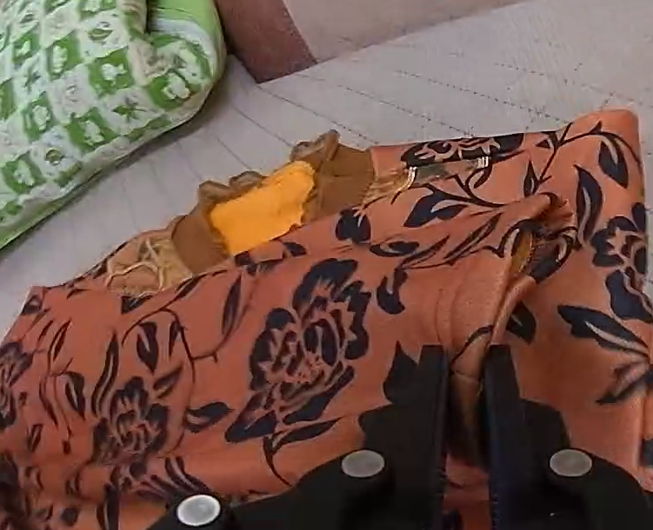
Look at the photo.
Which is the more faraway one, the spot at pixel <126, 304> or the spot at pixel <312, 491>?
The spot at pixel <126, 304>

nearer the camera? the spot at pixel <581, 529> or the spot at pixel <142, 414>
The spot at pixel <581, 529>

Judging by depth only, is the spot at pixel <118, 211> nearer to the viewer than the spot at pixel <159, 335>? True or false?
False

please estimate depth for the spot at pixel <11, 173>
I need it in cm.
46.7 centimeters

What's the 3D distance the spot at pixel <581, 529> to the spot at pixel <118, 211> (cm)?
46.7 centimeters

